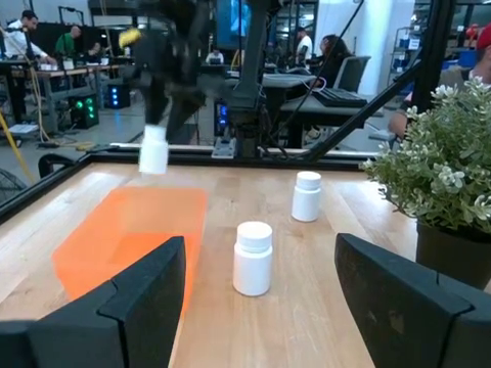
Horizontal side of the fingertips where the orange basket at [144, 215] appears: left
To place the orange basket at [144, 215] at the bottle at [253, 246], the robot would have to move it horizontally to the right in the image.
